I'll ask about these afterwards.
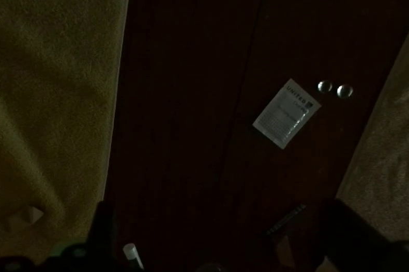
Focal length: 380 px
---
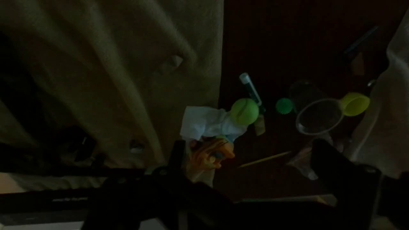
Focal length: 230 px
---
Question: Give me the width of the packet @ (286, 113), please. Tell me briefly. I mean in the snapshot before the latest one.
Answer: The real width of the packet @ (286, 113) is roughly 77 mm.

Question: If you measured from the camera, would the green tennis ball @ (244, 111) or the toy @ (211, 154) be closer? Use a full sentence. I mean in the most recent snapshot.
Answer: Measured from the camera, the closer of the green tennis ball @ (244, 111) and the toy @ (211, 154) is the green tennis ball.

